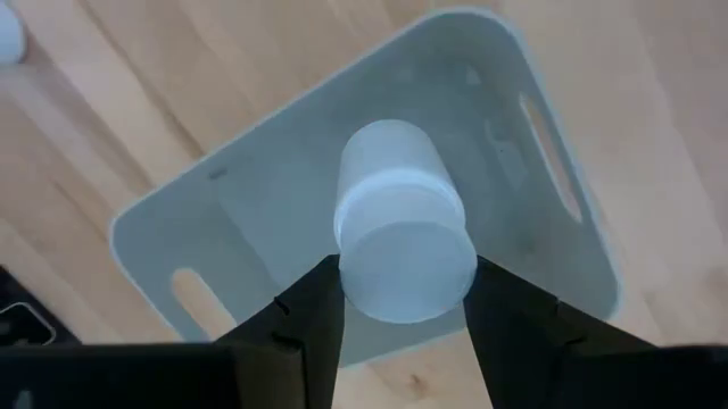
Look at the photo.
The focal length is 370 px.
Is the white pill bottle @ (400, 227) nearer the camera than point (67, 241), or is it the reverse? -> the white pill bottle @ (400, 227)
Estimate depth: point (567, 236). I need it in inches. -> 7.0 inches
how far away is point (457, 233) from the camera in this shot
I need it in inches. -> 3.7 inches
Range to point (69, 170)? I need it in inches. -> 10.0 inches
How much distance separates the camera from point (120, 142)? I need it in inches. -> 9.4 inches
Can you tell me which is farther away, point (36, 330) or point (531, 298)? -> point (36, 330)
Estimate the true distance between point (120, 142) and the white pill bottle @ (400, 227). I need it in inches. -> 9.0 inches
